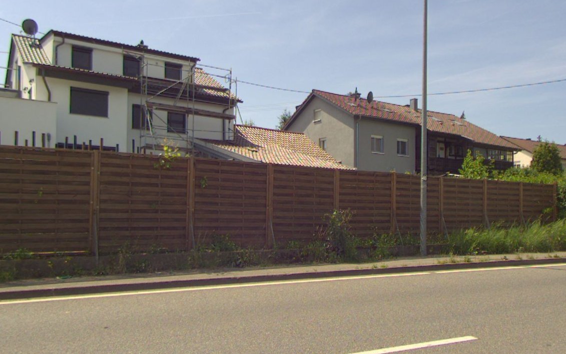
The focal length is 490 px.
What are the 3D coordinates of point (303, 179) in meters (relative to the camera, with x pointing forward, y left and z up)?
(11.43, -0.45, -0.05)

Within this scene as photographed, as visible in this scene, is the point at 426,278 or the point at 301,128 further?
the point at 301,128

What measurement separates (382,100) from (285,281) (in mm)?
37732

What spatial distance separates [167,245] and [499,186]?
35.3 ft

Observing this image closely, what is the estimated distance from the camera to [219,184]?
1024cm

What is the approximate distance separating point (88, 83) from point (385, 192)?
15.7m

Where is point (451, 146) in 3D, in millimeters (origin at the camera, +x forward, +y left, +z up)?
(43528, -14498, 2481)

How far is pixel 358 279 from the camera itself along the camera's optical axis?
29.6 feet

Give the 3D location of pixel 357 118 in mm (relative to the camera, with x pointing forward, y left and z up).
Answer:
(36945, -5472, 4134)

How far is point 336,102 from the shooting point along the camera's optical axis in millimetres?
37420

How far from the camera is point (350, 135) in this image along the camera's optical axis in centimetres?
3653

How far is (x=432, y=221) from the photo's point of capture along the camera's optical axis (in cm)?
1389

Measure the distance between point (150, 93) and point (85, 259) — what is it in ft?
62.2

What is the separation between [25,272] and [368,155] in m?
31.6

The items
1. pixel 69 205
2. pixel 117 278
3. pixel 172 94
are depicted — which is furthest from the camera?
pixel 172 94

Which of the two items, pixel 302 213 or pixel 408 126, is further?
pixel 408 126

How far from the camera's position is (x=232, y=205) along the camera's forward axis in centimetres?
1040

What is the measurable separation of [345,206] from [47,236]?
21.1ft

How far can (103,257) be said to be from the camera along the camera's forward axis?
339 inches

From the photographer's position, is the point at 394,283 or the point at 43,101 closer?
the point at 394,283

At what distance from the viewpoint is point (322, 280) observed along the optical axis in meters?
8.77

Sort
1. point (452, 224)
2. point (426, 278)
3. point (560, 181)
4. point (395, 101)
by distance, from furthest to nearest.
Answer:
point (395, 101) > point (560, 181) > point (452, 224) > point (426, 278)

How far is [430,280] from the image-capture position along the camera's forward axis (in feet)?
29.6
